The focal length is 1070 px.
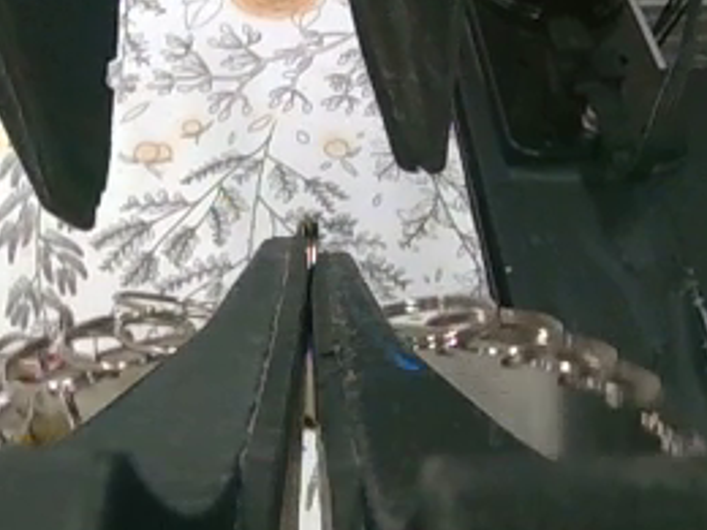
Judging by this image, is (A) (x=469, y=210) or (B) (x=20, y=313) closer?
(B) (x=20, y=313)

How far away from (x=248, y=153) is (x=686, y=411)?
17.2 centimetres

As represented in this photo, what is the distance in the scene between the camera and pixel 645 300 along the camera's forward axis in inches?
14.22

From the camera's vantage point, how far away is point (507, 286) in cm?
36.2

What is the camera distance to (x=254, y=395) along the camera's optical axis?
92 mm

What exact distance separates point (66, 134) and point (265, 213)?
0.659 feet

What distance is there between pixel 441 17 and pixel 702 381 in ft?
0.741

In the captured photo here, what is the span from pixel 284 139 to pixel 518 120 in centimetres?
8.8

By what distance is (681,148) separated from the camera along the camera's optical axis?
39.3cm

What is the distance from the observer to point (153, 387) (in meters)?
0.094

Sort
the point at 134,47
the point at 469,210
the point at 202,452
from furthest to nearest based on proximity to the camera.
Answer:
the point at 134,47
the point at 469,210
the point at 202,452

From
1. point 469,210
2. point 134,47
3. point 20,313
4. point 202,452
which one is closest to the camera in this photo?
point 202,452

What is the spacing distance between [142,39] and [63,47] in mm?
257

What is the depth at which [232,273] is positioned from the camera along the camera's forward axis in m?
0.354

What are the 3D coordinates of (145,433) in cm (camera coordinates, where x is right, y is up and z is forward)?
(-1.6, -1.3, 8.3)

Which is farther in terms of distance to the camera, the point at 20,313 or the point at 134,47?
the point at 134,47

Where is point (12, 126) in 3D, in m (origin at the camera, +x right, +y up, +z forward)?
(-0.054, 0.022, 0.165)

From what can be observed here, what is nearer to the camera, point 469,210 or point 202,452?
point 202,452

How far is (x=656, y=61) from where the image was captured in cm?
42.3

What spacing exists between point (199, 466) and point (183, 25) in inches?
14.77

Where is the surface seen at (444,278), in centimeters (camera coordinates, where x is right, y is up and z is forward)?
(3.0, -0.4, 35.9)

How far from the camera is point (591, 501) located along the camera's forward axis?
1.34 inches

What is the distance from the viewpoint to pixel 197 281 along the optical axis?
351 mm
